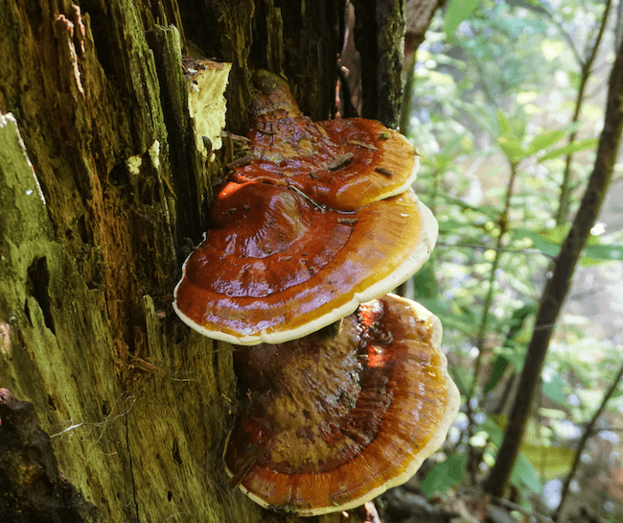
length of the thin branch at [485, 314]:
47 cm
larger camera distance the thin branch at [485, 314] or the small twig on mushroom at [308, 198]:
the thin branch
camera depth of the reishi mushroom at [304, 226]:
31 cm
the thin branch at [485, 314] width, estimated:
1 cm
